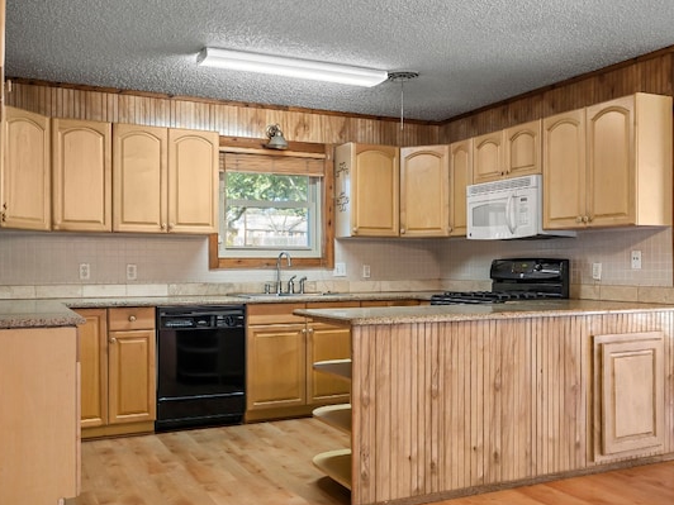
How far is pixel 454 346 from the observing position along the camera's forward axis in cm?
330

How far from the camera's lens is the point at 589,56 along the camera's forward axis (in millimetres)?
4214

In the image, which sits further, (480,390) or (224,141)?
(224,141)

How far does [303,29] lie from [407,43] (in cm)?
64

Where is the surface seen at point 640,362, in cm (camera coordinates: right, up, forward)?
(168, -61, 378)

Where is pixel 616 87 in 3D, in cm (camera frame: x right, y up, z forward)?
(179, 106, 440)

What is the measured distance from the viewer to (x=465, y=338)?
3.32m

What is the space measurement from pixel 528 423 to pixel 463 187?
2.30 meters

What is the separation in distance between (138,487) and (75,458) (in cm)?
57

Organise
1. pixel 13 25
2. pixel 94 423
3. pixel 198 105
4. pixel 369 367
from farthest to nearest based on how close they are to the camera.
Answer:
pixel 198 105 → pixel 94 423 → pixel 13 25 → pixel 369 367

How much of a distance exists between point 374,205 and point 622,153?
208 centimetres

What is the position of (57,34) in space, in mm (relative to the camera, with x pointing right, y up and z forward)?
(-1570, 1224, 3818)

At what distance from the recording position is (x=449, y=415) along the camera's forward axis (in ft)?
10.7

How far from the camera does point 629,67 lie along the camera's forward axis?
4.31 m

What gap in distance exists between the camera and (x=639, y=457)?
3793 millimetres

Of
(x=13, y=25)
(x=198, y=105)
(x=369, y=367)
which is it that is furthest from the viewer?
(x=198, y=105)

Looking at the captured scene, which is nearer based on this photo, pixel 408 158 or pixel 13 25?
pixel 13 25

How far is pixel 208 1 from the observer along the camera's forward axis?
11.1ft

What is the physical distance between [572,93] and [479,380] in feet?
7.85

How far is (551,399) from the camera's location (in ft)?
11.6

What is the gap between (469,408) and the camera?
3.33 metres

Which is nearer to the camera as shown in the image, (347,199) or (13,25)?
(13,25)

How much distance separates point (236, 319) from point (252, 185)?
4.40ft
